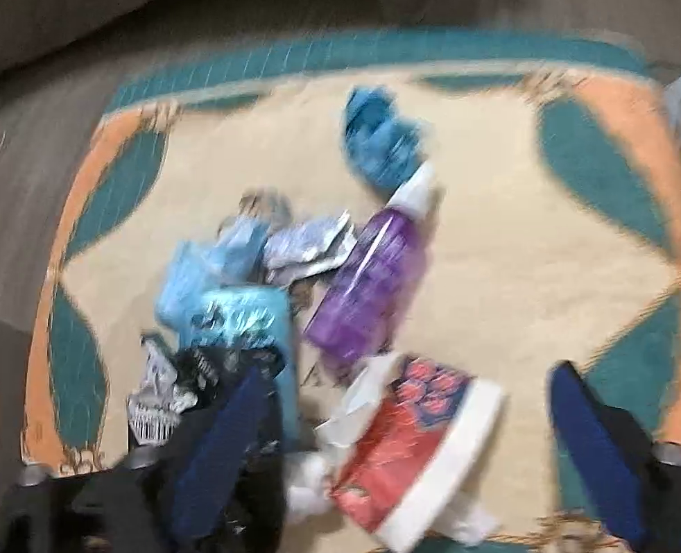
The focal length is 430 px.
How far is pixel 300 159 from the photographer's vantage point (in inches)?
11.67

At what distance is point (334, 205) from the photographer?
27.7 cm

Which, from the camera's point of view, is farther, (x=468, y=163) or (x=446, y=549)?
(x=468, y=163)

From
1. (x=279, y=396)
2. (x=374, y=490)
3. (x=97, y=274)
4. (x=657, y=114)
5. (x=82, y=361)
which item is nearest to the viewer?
(x=374, y=490)

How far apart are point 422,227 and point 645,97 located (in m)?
0.204

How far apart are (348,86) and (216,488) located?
291 millimetres

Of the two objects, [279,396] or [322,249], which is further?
[322,249]

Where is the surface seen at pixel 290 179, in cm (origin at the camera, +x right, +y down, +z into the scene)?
(-3.6, -6.7, 29.3)

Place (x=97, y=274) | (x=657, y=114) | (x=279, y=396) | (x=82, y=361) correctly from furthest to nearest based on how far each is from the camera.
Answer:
(x=97, y=274) > (x=82, y=361) > (x=657, y=114) > (x=279, y=396)

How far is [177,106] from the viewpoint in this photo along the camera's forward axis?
0.341 m

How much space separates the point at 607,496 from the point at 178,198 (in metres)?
0.324

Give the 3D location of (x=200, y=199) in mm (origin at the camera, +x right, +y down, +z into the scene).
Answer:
(-108, -57, 308)

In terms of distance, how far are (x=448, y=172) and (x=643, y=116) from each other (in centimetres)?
15.6

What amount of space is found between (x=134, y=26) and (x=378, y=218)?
1059mm

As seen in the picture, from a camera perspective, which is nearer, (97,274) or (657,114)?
(657,114)

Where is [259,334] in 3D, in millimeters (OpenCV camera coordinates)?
(-46, 32, 235)

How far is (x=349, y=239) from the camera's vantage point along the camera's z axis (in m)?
0.258

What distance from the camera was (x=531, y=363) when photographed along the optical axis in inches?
8.16

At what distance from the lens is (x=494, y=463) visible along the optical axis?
19.4 centimetres

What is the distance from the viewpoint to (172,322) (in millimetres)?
244

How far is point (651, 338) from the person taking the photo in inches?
7.37

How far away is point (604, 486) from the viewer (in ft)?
0.222

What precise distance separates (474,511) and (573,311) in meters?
0.121
